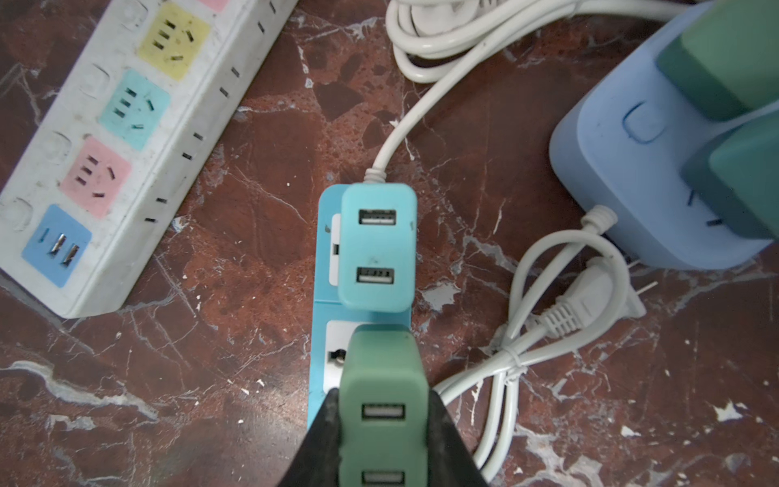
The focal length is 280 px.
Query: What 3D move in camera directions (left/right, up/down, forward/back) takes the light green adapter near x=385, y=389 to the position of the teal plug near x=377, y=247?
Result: 0.002 m to the left; 0.037 m up; 0.012 m forward
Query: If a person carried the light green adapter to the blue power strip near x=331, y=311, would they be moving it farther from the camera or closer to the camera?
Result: farther
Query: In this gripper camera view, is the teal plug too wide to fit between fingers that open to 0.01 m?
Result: yes
